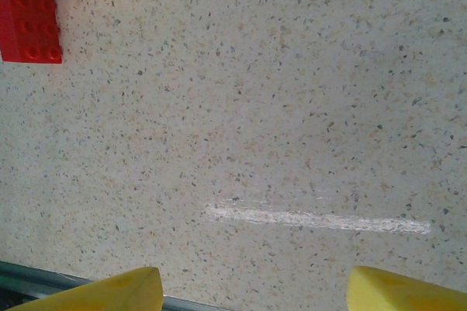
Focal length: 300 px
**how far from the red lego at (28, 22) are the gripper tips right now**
9.3 in.

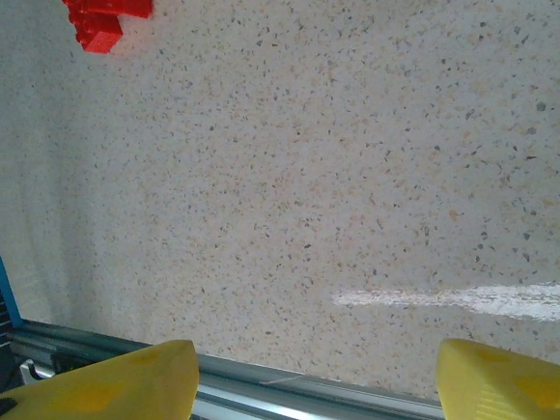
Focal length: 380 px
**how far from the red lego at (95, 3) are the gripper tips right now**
12.2 in.

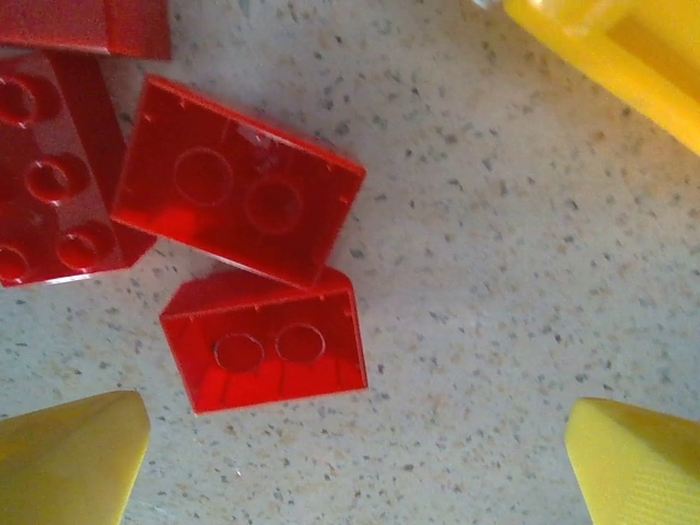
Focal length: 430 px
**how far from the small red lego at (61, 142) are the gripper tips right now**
3.3 in.

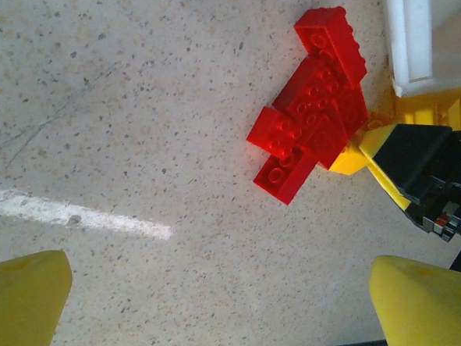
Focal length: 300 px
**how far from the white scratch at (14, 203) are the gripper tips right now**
5.8 in.

